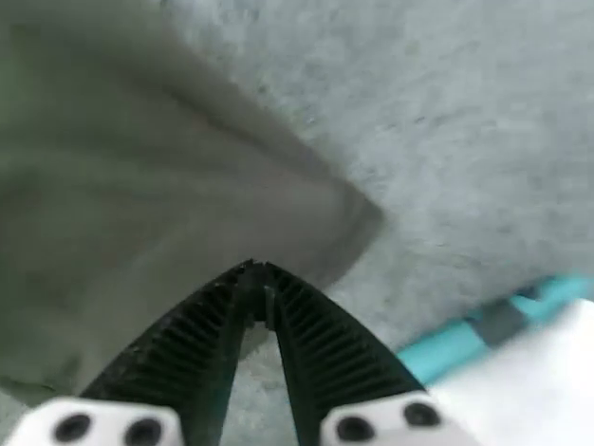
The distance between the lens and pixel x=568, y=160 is 17.8 cm.
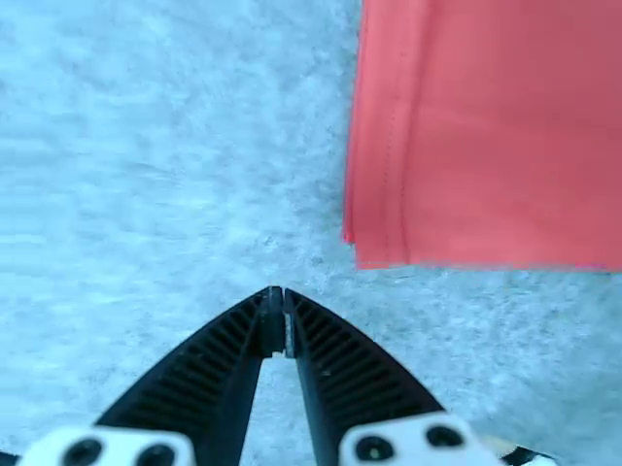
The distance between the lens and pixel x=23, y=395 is 20.2 cm.
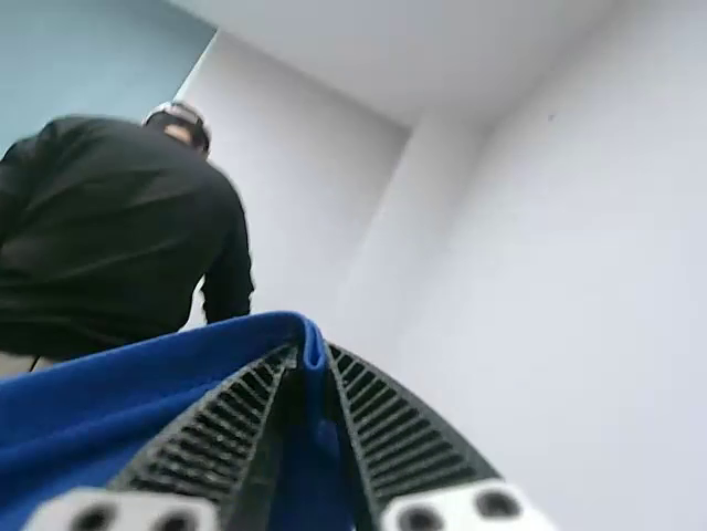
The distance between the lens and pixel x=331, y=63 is 213.4 cm.
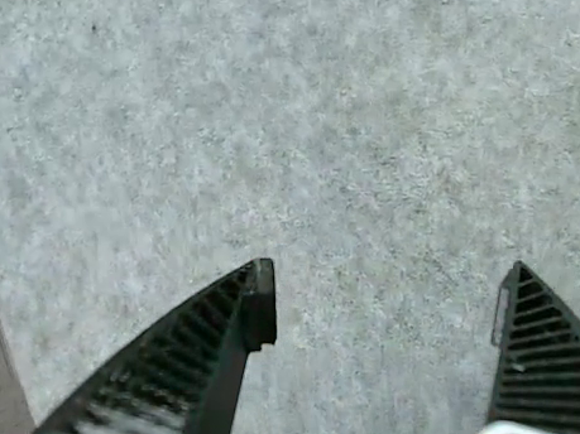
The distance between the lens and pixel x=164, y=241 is 25.4 cm.
